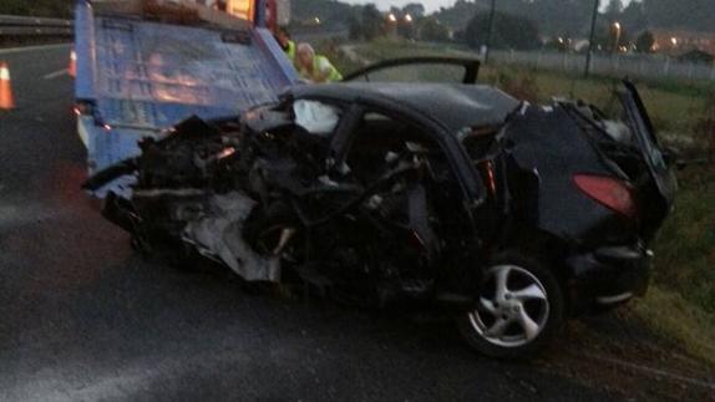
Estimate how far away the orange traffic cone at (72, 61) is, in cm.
921.1
